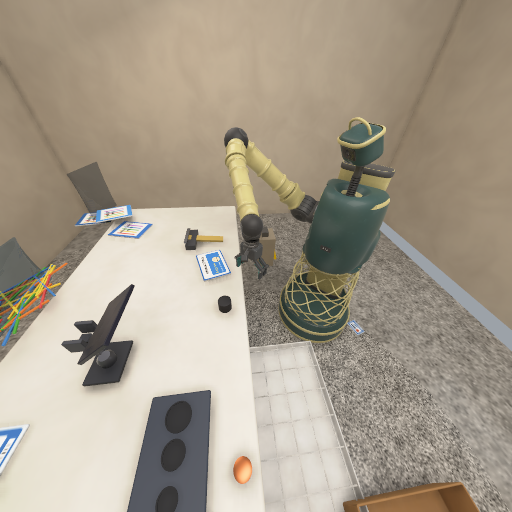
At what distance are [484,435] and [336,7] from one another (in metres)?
3.422

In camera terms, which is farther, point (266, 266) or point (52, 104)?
point (52, 104)

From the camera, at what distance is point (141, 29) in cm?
174.7

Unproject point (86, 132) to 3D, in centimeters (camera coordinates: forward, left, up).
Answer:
(216.4, 185.4, 135.1)

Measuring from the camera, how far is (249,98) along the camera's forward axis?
7.050 feet

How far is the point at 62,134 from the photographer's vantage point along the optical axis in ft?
7.054

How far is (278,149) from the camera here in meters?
2.514

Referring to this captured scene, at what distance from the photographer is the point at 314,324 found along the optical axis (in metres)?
1.404

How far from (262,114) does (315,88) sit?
0.623m

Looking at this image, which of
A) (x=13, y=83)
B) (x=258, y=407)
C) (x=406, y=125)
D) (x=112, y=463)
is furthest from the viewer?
(x=406, y=125)

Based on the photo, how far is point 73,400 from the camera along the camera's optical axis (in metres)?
0.631

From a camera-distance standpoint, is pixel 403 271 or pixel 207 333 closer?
pixel 207 333

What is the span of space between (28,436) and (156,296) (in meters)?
0.529

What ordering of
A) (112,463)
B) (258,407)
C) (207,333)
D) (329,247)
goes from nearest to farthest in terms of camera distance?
1. (112,463)
2. (207,333)
3. (329,247)
4. (258,407)

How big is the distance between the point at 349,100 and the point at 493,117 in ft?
4.174

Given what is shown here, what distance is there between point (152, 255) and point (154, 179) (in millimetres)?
1842

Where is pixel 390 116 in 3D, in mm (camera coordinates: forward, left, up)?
(2430, -1652, 1713)

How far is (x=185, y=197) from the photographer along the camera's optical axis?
276.5cm

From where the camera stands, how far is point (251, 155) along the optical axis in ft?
3.123

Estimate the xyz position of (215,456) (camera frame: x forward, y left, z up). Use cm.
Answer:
(54.4, 11.1, -55.2)

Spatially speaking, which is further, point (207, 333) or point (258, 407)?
point (258, 407)

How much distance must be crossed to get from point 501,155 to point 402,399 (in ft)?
7.010

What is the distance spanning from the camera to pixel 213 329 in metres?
0.828
